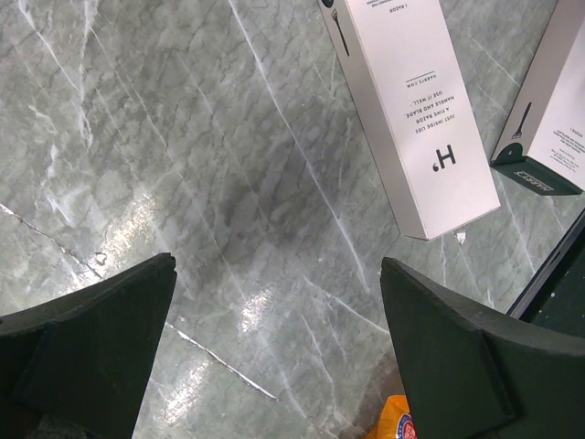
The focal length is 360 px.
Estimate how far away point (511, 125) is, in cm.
25.2
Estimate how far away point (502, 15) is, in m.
0.255
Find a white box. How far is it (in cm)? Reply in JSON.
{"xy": [393, 45], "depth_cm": 20.4}
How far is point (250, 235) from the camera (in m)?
0.230
